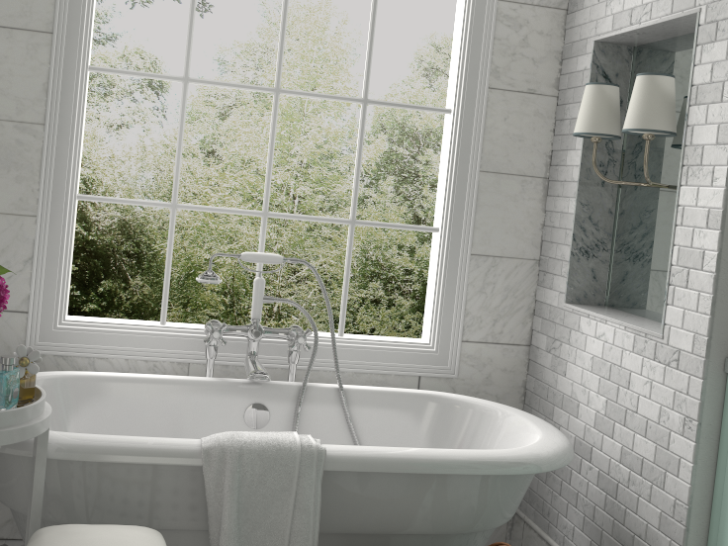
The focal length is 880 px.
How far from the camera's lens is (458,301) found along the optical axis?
3.89 m

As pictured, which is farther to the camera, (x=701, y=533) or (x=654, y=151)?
(x=654, y=151)

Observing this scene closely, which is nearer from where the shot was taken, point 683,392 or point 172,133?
point 683,392

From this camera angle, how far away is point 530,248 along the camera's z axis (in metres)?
3.95

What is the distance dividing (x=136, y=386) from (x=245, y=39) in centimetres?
587

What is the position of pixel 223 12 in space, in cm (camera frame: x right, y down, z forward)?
(-138, -256, 840)

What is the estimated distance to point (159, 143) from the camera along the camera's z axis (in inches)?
331

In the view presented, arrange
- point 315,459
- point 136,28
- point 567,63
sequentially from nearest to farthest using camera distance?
point 315,459, point 567,63, point 136,28

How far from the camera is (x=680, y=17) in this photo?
9.97 feet

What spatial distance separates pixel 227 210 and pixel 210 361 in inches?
24.8

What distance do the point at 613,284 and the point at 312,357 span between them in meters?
1.29

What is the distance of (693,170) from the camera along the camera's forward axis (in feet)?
9.59

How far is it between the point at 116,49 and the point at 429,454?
659 cm

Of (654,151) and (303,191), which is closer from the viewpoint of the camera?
(654,151)

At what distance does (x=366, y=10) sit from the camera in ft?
28.7

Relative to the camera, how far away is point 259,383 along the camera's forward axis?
3.44 metres

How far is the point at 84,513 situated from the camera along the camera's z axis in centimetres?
260

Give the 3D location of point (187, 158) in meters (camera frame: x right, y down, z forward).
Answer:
(-1.74, -1.12, 8.49)

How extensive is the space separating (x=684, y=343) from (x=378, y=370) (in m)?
1.35

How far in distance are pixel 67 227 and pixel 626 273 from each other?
2.26 meters

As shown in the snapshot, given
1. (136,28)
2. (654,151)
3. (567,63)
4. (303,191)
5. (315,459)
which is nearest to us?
(315,459)

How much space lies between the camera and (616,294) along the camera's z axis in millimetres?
3680

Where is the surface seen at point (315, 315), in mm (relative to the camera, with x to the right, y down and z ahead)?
(-504, 427, 8999)
